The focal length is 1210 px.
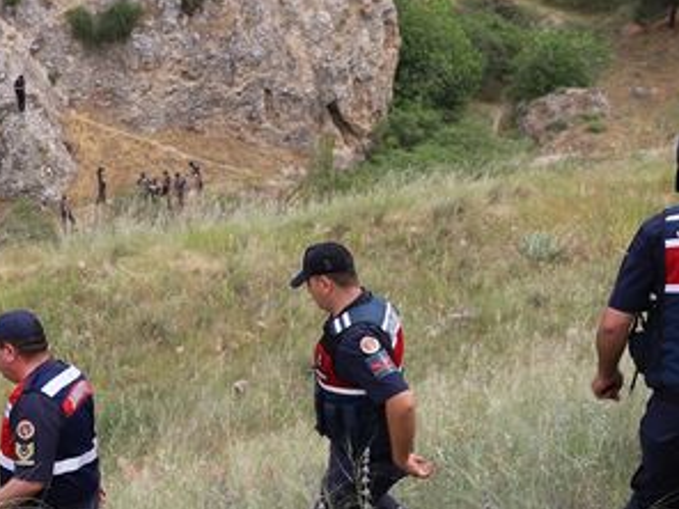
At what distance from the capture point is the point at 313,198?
63.2ft

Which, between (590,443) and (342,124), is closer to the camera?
(590,443)

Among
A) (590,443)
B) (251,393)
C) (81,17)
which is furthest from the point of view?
(81,17)

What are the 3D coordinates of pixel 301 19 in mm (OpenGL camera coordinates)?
(-768, 4694, -24415)

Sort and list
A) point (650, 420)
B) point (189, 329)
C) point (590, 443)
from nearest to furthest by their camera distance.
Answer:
point (650, 420) < point (590, 443) < point (189, 329)

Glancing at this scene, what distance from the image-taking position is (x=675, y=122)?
2667 cm

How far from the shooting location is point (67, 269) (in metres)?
11.5

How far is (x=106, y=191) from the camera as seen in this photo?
69.1 ft

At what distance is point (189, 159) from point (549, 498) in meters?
18.9

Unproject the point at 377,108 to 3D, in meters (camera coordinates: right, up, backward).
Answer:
(0.79, 3.08, -25.96)

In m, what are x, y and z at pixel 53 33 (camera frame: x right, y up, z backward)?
(-5.48, 4.24, -23.11)

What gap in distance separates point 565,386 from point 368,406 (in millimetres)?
2210

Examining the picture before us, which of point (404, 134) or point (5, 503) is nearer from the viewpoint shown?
point (5, 503)

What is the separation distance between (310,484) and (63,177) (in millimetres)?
16918

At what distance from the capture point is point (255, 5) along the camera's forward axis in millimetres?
23879

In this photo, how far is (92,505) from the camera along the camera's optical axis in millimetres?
4236

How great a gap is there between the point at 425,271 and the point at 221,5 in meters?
14.0

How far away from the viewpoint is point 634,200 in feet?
41.1

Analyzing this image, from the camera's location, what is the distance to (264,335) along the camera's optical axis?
10.1m

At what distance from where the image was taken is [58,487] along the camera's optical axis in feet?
13.5

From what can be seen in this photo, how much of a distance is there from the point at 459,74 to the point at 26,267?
57.6 ft

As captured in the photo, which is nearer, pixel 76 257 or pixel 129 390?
pixel 129 390

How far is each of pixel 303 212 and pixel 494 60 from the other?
694 inches
